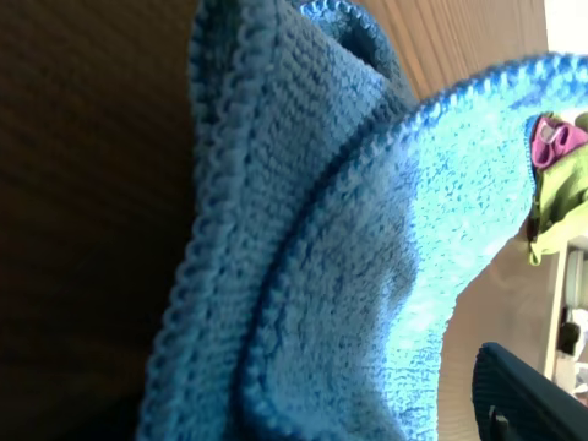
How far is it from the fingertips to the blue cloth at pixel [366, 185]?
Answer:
4.3 cm
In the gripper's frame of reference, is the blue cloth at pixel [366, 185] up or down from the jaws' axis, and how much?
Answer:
up: 4.1 cm
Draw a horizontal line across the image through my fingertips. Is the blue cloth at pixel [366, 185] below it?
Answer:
no
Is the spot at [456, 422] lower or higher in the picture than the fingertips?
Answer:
lower
